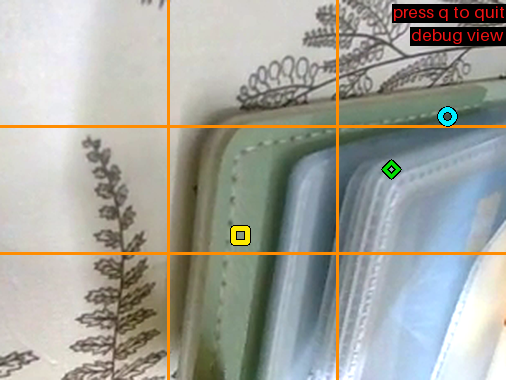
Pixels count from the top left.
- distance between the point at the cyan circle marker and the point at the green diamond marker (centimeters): 2.7
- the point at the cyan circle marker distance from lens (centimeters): 10.7
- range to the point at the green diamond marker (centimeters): 8.6
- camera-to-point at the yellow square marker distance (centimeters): 8.3
